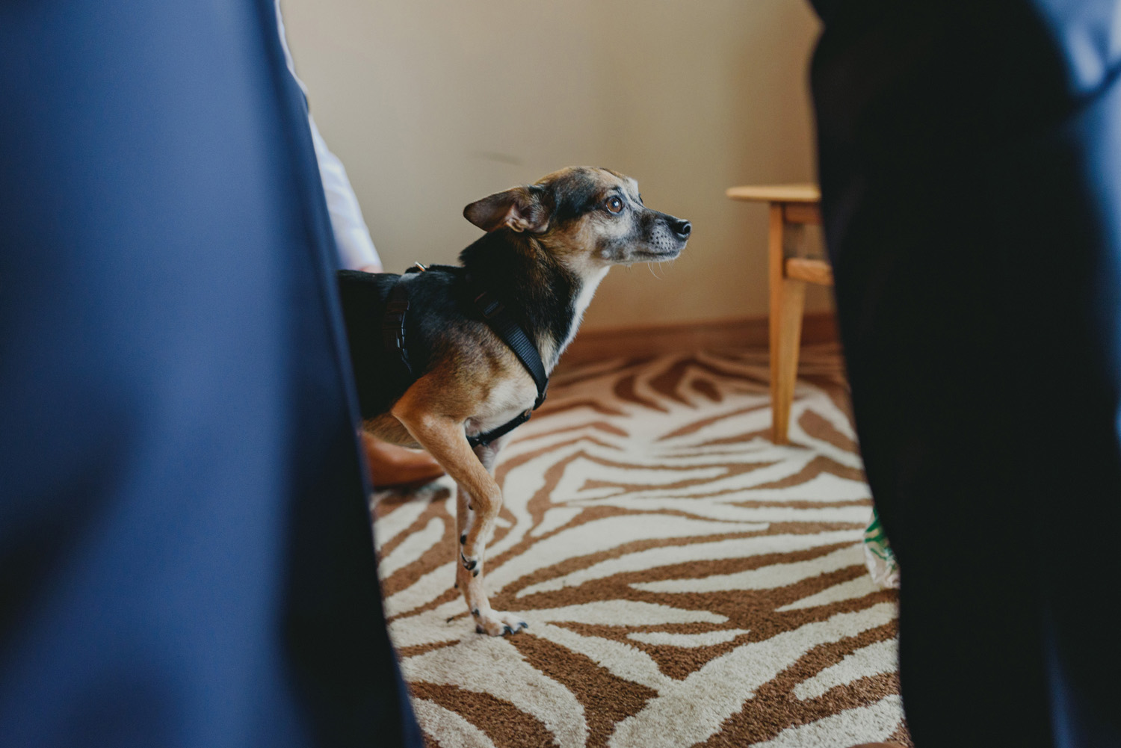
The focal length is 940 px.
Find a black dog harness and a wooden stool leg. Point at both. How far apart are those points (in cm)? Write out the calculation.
Black dog harness: at (491, 318), depth: about 85.8 cm
Wooden stool leg: at (782, 329), depth: about 138.0 cm
Offset in the image plane: about 39.0 cm
Depth offset = 138.0 - 85.8 = 52.2 cm
Distance = sqrt(offset in the image plane^2 + depth offset^2) = sqrt(39.0^2 + 52.2^2) = 65.2 cm
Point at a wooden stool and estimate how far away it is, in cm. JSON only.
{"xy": [788, 282], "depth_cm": 135.8}
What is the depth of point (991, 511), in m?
0.482
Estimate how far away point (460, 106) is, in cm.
185.3
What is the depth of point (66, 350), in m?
0.457
